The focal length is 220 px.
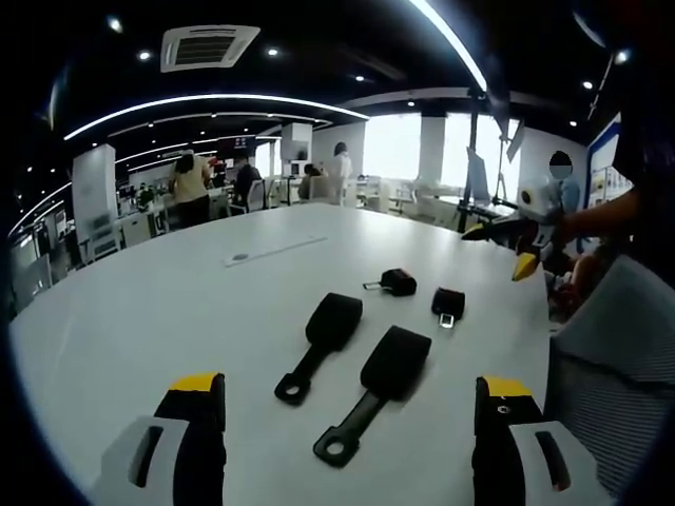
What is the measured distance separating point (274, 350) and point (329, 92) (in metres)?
4.97

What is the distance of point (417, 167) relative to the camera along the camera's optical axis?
148.98 inches

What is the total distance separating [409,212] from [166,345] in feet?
11.28

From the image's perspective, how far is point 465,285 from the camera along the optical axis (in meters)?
0.38

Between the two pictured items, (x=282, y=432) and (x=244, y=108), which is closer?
(x=282, y=432)

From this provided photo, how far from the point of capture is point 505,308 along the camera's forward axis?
30.8 centimetres

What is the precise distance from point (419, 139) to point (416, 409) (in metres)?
4.51

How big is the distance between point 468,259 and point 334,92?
15.557 ft

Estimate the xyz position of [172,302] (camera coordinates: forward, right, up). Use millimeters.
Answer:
(281, -290, -52)

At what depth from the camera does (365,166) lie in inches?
182.53

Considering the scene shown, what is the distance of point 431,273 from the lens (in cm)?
41.9

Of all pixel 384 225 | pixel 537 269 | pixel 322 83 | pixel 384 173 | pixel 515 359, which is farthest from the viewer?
pixel 384 173

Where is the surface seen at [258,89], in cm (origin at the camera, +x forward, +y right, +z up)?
(288.7, -167.9, 341.3)

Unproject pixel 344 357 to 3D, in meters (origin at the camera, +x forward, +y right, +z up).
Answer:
(0.226, -0.004, -0.093)

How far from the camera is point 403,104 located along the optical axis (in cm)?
360.2

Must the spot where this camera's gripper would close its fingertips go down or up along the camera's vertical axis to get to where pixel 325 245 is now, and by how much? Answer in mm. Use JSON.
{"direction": "up", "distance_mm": 122}

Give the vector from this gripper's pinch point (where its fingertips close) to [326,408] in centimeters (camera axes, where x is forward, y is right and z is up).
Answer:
(5.2, -2.3, -6.2)

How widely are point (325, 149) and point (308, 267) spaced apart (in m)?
5.82

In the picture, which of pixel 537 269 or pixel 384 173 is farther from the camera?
pixel 384 173

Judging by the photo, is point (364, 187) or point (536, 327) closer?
point (536, 327)

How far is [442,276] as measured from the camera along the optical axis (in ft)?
1.35

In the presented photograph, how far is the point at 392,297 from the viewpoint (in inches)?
13.35

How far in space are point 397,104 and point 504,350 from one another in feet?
16.67

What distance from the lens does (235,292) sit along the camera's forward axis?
33.0 cm

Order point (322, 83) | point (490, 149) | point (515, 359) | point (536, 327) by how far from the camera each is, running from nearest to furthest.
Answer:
point (515, 359) < point (536, 327) < point (490, 149) < point (322, 83)

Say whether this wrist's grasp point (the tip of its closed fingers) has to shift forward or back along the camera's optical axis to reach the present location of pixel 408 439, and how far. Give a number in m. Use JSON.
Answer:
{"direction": "forward", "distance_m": 0.024}

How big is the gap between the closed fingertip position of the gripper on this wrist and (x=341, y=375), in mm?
100
